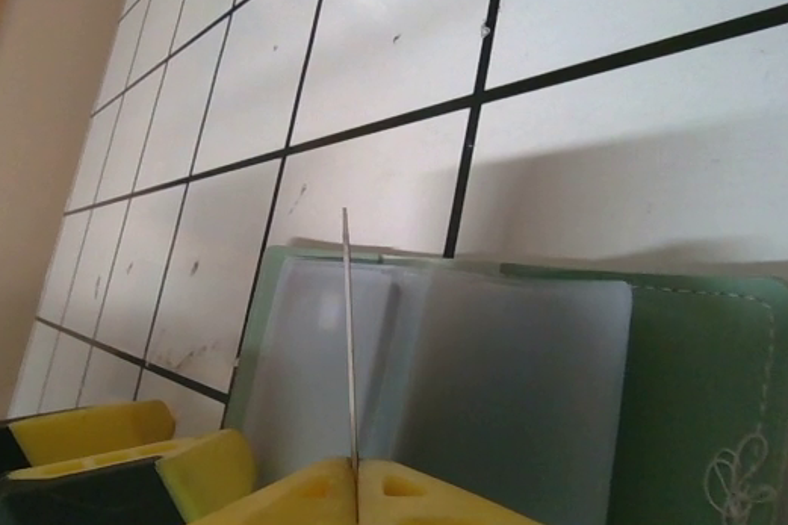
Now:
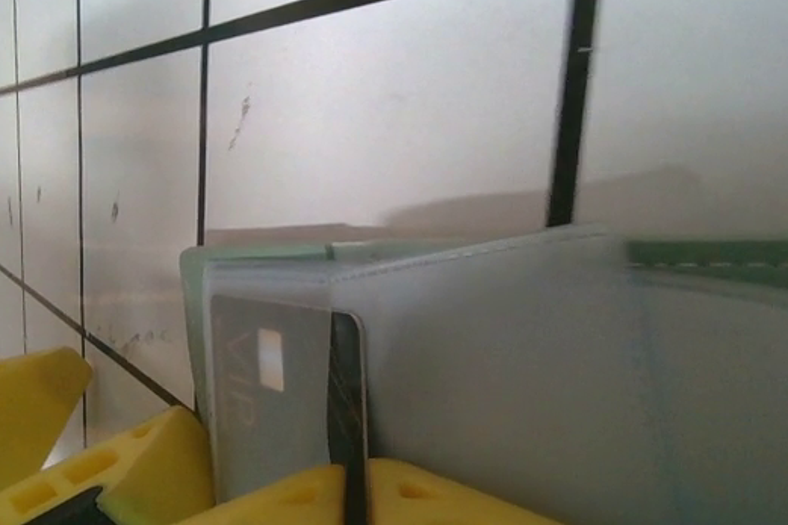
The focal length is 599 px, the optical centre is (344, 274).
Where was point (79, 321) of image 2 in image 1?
[142, 356]
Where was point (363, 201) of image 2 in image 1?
[362, 231]
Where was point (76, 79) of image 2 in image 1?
[184, 185]
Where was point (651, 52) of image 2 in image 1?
[493, 145]
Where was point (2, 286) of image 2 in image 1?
[69, 349]
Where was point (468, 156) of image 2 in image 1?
[416, 200]
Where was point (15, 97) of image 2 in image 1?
[127, 202]
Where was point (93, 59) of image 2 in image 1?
[202, 171]
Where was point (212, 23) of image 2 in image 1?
[291, 144]
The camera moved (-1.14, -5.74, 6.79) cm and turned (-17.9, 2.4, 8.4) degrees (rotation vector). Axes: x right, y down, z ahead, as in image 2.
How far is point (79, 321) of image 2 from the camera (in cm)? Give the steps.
In image 1: (142, 356)
Lens distortion: small
Without the rotation = (142, 356) rotated by (17.9, -2.4, -8.4) degrees = (114, 199)
Shift in y = 199 - 321 = -122 px
Pixels from centre = 199 - 274 = -75 px
Depth = (focal length × move down - pixels from centre × move ahead) / shift = (599 × (-5.74) - (-75) × 6.79) / (-122) = (-3438.26 - (-509.25)) / (-122) = -2929.01 / (-122) = 24.0 cm
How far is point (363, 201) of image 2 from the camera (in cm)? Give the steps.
In image 1: (362, 231)
Lens distortion: small
Without the rotation = (362, 231) rotated by (17.9, -2.4, -8.4) degrees = (316, 32)
Shift in y = 32 - 201 = -169 px
Pixels from centre = 32 - 274 = -242 px
Depth = (focal length × move down - pixels from centre × move ahead) / shift = (599 × (-5.74) - (-242) × 6.79) / (-169) = (-3438.26 - (-1643.18)) / (-169) = -1795.08 / (-169) = 10.6 cm
